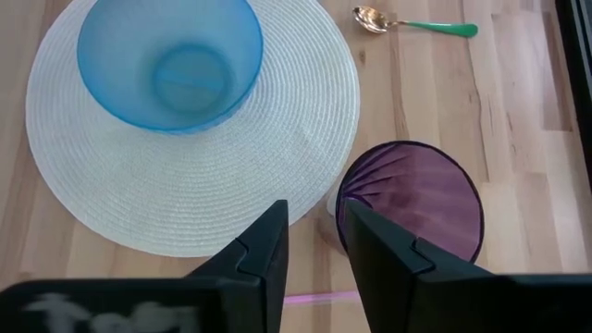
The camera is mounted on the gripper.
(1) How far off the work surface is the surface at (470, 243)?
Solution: It's 15.4 cm up.
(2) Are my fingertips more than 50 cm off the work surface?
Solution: nope
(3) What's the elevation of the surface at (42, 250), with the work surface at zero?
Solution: It's 0.0 cm up.
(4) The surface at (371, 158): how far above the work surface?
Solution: Its height is 15.3 cm.
